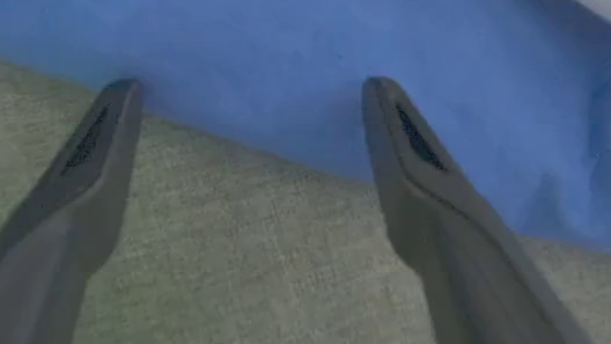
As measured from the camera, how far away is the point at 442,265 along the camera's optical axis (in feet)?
0.256

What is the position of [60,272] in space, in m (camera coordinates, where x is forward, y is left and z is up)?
(0.071, 0.031, -0.013)

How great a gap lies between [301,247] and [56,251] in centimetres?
6.2

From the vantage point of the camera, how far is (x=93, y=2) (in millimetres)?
101

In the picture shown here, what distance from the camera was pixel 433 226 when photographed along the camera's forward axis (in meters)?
0.081

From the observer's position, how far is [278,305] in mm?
123

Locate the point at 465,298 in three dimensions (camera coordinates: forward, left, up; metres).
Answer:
(0.073, -0.019, -0.014)

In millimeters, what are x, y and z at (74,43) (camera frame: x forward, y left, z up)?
(102, 44, 24)

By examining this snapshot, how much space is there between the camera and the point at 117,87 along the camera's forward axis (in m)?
0.095

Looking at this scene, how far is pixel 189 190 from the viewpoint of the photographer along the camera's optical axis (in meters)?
0.117

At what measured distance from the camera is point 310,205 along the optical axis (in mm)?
125

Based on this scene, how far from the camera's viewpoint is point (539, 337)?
67 millimetres

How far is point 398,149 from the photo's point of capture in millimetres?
89
